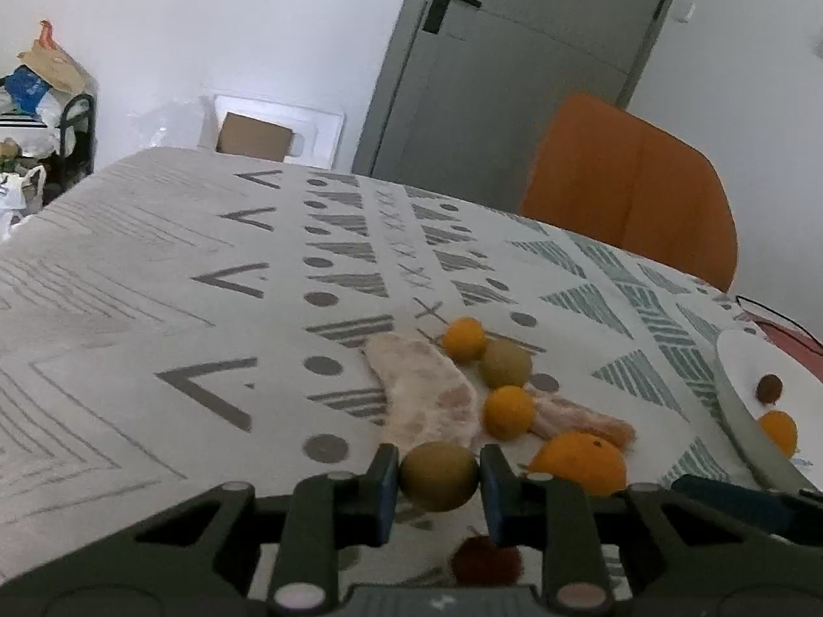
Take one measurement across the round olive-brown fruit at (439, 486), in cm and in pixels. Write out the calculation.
Actual size ≈ 2.1 cm
Edges: (439, 440), (439, 512)
Apparent size = 512 − 440 = 72 px
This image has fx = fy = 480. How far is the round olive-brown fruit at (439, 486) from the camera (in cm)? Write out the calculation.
Distance from the camera = focal length × actual size ÷ apparent size = 480 × 2.1 ÷ 72 = 14.0 cm
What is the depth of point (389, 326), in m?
0.257
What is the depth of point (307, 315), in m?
0.244
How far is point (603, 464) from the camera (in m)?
0.186
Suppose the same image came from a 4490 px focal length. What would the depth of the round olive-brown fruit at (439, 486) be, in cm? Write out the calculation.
Distance from the camera = focal length × actual size ÷ apparent size = 4490 × 2.1 ÷ 72 = 131.0 cm
